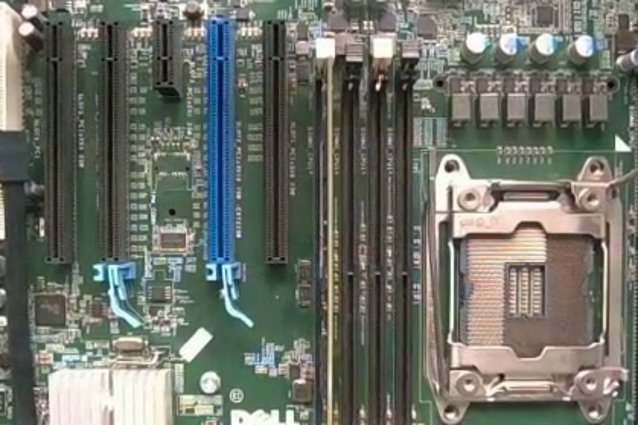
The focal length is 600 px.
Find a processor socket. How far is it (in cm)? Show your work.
Position in the image: (523, 256)
Edges: (525, 182), (525, 401)
Apparent span = 401 − 182 = 219 px
Physical span ≈ 8.3 cm
Distance from the camera = focal length × physical span / apparent span = 600 × 8.3 / 219 = 22.7 cm
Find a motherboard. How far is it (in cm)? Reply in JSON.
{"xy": [248, 63], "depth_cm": 22.9}
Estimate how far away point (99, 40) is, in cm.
22.7
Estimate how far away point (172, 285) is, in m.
0.23
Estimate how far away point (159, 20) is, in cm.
21.8
